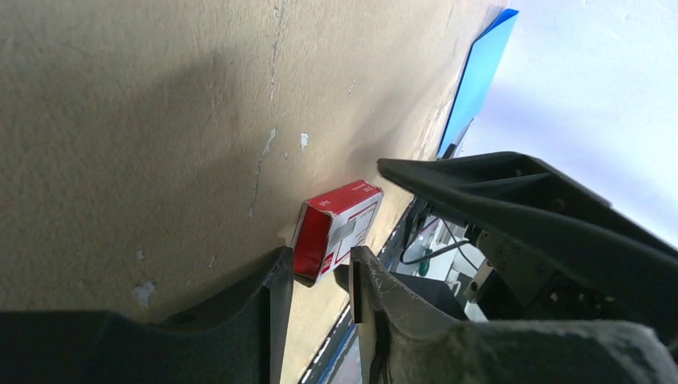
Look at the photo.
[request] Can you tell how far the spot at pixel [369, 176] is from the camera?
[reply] 22.6 centimeters
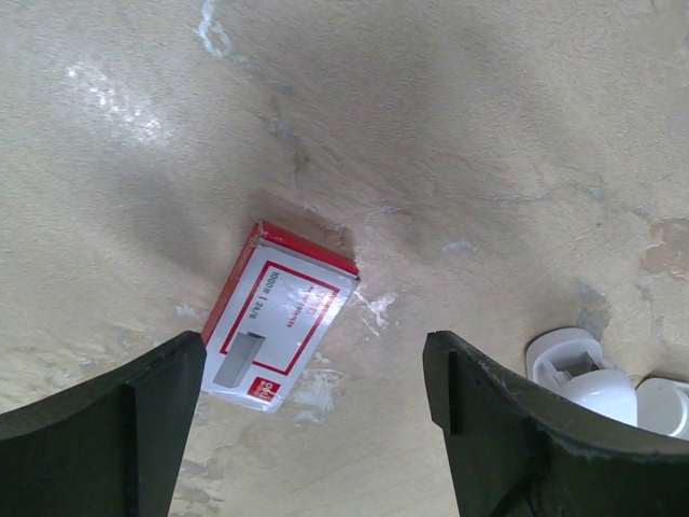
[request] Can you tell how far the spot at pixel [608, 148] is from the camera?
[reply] 15.7 centimeters
